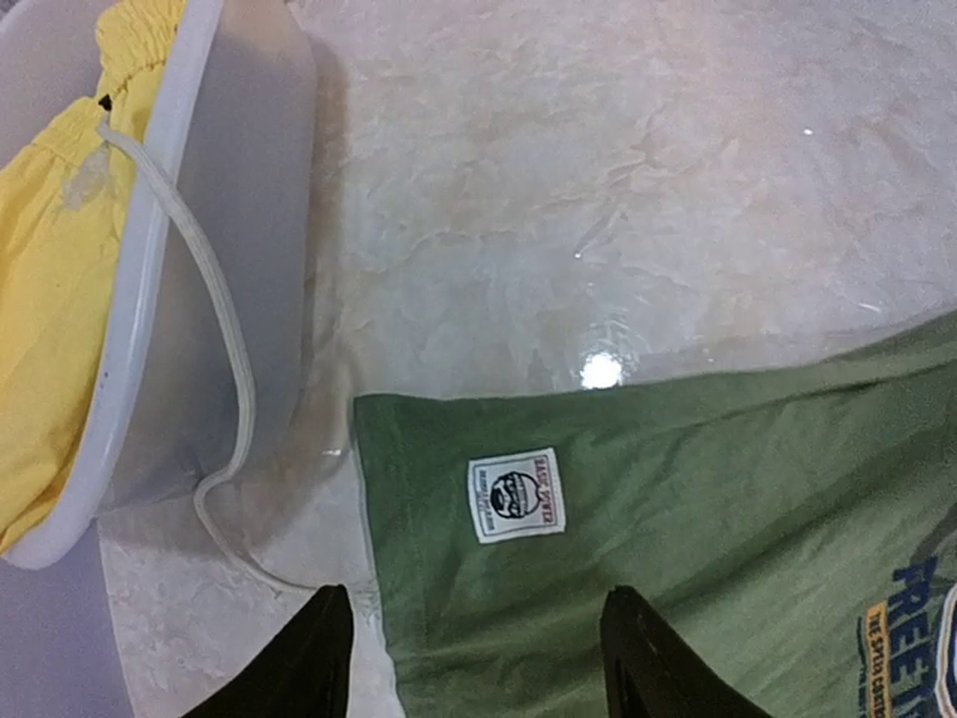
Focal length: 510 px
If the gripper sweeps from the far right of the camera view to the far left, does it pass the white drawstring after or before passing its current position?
after

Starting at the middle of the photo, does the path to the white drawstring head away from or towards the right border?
away from

